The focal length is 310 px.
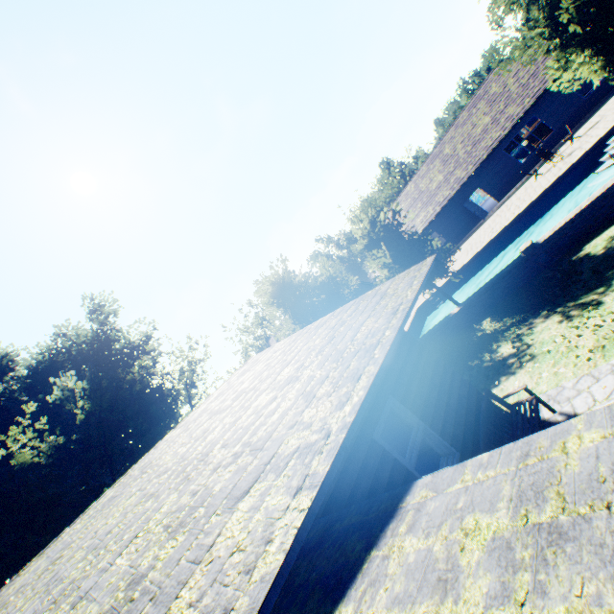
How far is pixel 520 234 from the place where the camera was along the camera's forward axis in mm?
18703

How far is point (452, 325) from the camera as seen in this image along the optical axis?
12719 millimetres

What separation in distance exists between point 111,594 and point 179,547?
0.86 m

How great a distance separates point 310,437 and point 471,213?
101 ft

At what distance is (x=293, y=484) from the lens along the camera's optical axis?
264 cm

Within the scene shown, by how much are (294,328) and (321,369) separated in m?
10.7

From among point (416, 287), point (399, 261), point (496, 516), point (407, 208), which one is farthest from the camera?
point (407, 208)

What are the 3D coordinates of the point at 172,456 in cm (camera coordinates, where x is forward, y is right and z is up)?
(628, -276, -305)

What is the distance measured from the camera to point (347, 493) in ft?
13.7

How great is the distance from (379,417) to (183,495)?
3164 mm

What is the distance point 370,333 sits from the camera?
4875 mm

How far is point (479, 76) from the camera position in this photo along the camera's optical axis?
2108 inches

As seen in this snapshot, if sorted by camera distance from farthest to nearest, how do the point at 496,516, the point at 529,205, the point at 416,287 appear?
the point at 529,205
the point at 416,287
the point at 496,516

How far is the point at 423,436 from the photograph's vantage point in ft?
27.2

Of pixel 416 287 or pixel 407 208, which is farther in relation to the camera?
pixel 407 208

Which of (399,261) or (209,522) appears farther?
(399,261)

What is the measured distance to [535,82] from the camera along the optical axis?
22.9m

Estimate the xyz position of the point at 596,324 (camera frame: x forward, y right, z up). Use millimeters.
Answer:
(6426, 6054, -371)

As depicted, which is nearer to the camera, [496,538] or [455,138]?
[496,538]

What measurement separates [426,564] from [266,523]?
136cm

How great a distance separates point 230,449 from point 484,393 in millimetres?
4940

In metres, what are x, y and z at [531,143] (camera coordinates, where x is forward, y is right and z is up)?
(28.80, 21.10, 15.34)

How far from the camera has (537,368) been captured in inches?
277
